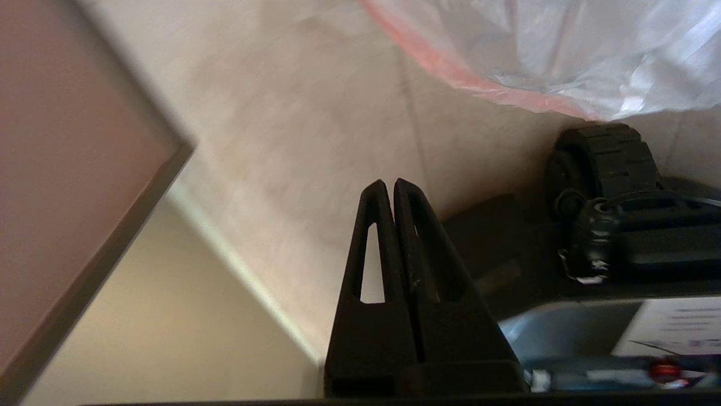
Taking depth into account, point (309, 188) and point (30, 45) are 324mm apart.
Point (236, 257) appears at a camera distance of 636mm.
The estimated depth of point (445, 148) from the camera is 475mm.
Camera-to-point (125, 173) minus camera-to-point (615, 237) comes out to 143mm.
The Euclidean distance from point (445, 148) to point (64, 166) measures 418mm.
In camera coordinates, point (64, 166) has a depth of 363mm.
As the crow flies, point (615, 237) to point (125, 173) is 473mm.
